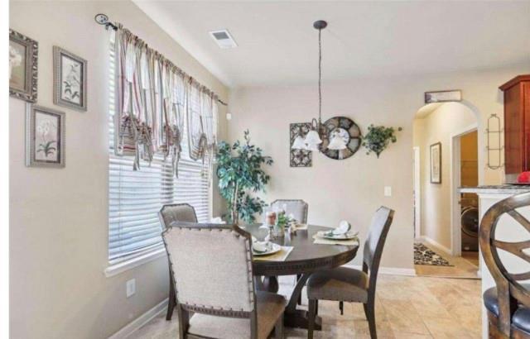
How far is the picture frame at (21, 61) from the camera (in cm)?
160.4
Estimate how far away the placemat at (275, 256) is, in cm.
182.1
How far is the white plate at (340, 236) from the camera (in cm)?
237.5
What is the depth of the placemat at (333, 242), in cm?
229.0
